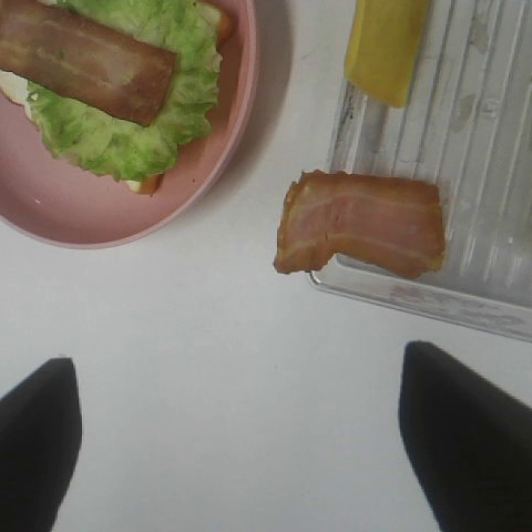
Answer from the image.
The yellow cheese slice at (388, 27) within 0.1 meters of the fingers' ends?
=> no
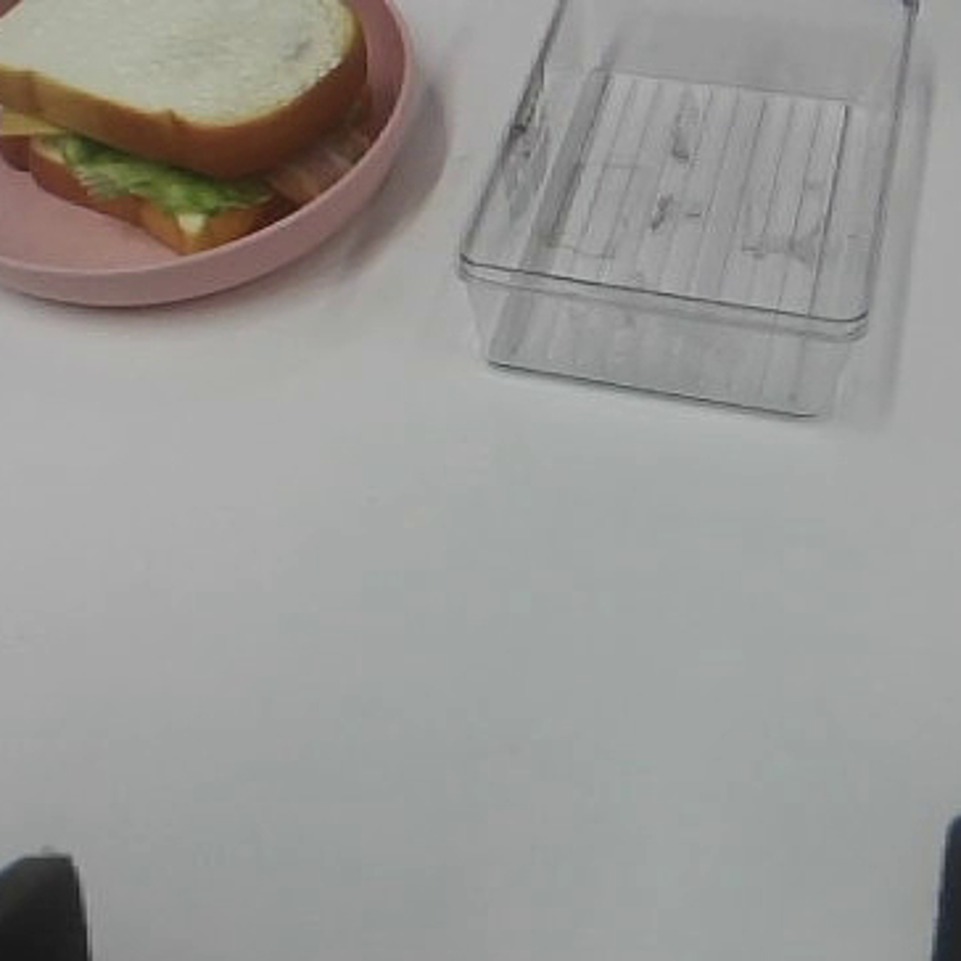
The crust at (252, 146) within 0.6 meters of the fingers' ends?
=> yes
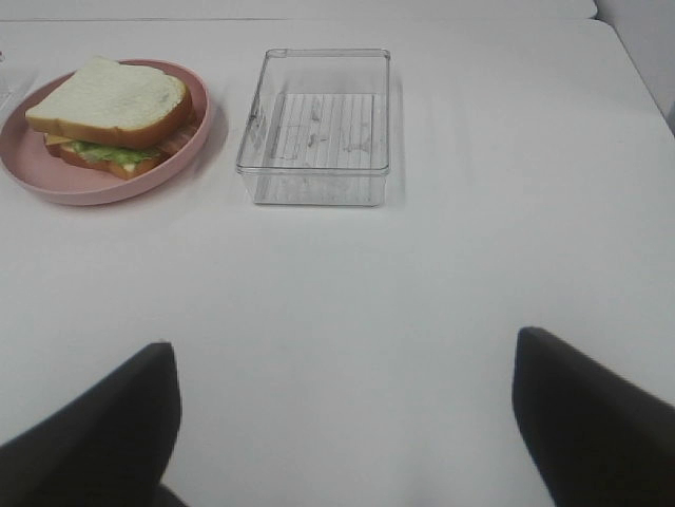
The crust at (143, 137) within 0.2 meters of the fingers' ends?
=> no
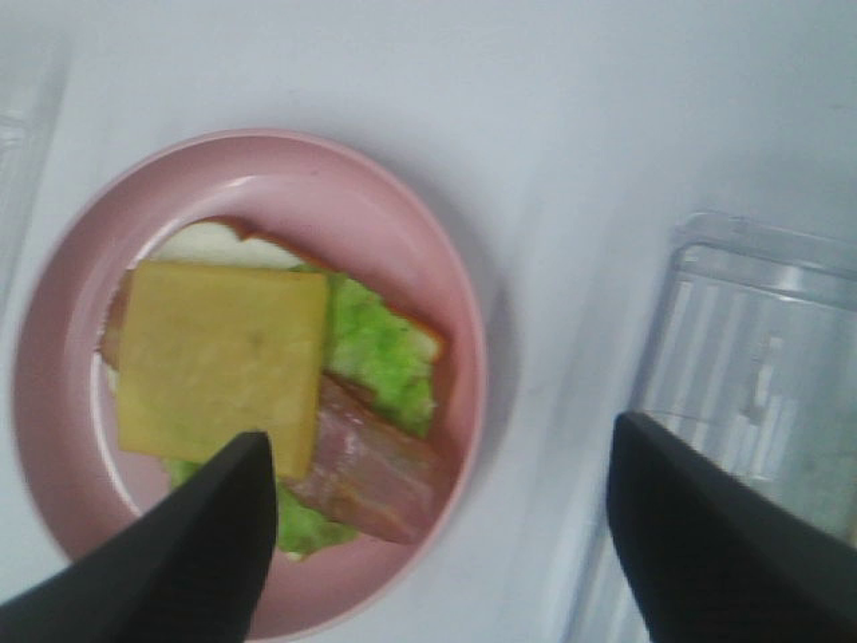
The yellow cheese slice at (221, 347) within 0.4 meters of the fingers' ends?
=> yes
